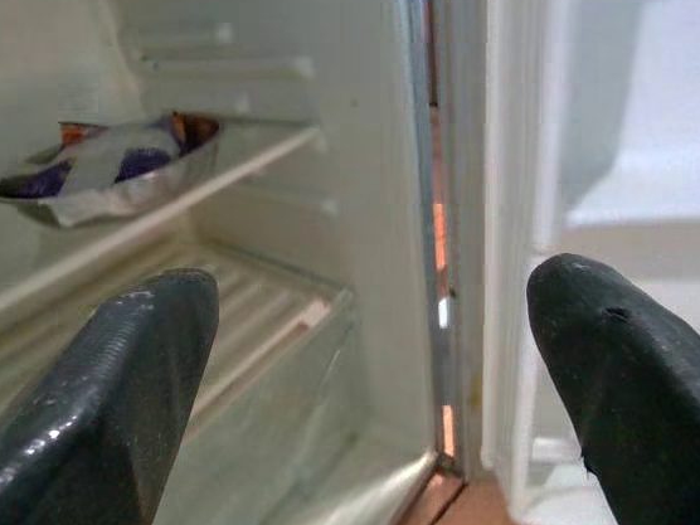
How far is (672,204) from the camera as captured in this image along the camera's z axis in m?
0.306

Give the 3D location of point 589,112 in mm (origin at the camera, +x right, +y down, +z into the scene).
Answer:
(158, -99, 337)

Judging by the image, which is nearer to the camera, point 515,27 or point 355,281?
point 515,27

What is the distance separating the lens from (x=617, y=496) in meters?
0.076

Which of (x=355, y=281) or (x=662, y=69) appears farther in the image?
(x=355, y=281)

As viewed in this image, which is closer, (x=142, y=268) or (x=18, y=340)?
(x=18, y=340)

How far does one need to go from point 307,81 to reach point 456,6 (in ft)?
0.470

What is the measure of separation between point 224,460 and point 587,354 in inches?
17.27

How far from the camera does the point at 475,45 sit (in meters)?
0.326

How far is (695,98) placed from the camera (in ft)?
1.046

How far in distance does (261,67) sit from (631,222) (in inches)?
12.45

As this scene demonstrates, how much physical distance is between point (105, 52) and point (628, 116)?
1.663 ft

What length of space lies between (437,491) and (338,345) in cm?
24.5

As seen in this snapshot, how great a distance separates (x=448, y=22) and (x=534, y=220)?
0.141m

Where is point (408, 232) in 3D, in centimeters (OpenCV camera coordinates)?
(5.1, -2.6, 45.1)

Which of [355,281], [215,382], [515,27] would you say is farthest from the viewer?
[355,281]

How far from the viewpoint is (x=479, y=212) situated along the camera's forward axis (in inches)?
15.19

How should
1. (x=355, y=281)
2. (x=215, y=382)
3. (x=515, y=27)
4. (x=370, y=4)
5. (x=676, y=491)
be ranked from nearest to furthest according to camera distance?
(x=676, y=491)
(x=515, y=27)
(x=370, y=4)
(x=215, y=382)
(x=355, y=281)

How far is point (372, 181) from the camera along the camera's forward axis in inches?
17.42

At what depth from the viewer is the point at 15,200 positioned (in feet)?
0.973

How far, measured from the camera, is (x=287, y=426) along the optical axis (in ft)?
1.726

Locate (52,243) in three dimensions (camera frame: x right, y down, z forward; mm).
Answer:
(-183, -11, 309)

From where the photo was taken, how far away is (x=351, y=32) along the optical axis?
14.76 inches
